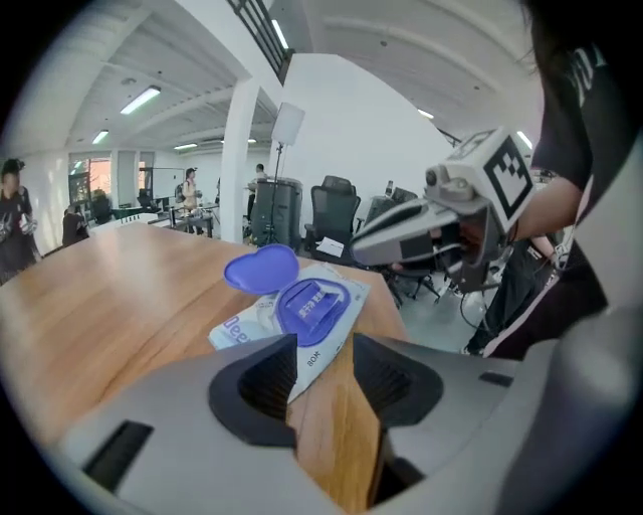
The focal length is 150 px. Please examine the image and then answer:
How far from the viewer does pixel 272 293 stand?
182mm

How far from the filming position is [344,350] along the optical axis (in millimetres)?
162

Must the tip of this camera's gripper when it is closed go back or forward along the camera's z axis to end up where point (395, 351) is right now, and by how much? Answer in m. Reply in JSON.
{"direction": "back", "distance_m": 0.041}

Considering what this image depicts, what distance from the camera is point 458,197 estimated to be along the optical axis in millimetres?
97

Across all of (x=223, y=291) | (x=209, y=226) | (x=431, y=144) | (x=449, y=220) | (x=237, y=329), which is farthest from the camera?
(x=431, y=144)

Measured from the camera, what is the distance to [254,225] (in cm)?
198.3

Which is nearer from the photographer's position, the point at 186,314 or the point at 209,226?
the point at 186,314

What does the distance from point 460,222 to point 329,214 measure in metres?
1.634

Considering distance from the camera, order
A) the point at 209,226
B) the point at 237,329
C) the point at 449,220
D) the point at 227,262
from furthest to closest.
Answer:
the point at 209,226
the point at 227,262
the point at 237,329
the point at 449,220

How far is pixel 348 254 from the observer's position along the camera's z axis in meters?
1.431

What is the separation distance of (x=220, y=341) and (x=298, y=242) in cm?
226.1

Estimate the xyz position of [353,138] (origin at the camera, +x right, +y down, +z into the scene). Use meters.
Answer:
(0.480, -1.984, 2.097)

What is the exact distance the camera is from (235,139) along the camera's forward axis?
1.452 m

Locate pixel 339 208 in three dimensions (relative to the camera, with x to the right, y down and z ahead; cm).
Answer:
(17.2, -56.9, 167.7)

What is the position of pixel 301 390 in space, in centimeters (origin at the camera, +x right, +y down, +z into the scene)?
(-1.9, 11.3, 10.4)

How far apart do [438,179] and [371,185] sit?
260.8 centimetres

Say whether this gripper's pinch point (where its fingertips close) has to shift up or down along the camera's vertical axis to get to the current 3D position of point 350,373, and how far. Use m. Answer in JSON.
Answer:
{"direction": "down", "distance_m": 0.068}

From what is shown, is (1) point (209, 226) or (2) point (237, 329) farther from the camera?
(1) point (209, 226)

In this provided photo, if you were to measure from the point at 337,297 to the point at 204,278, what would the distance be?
233mm

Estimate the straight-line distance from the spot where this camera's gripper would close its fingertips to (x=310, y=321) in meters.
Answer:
0.054

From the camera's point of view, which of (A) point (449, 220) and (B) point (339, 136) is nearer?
(A) point (449, 220)

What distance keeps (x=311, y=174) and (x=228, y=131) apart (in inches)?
54.94

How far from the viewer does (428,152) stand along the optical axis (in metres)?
2.076

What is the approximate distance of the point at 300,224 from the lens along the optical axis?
2.591 meters

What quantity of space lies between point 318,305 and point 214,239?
38.8 centimetres

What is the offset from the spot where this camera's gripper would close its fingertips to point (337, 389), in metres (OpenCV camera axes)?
(0.005, 0.073, 0.009)

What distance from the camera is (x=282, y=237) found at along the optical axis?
2032mm
